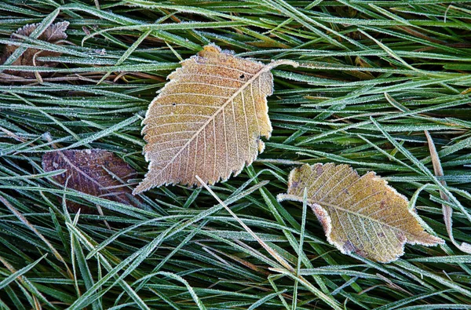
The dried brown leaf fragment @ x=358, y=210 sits 30.5 cm from the camera.
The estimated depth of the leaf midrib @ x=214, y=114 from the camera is 30.2 cm.
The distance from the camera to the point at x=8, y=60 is 31.3 cm.
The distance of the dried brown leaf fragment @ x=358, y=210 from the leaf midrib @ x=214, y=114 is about 7.8 cm.
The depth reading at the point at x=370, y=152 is 31.0 cm.
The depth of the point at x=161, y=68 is 30.7 cm.
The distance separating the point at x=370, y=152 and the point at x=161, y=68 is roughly 10.3 cm.
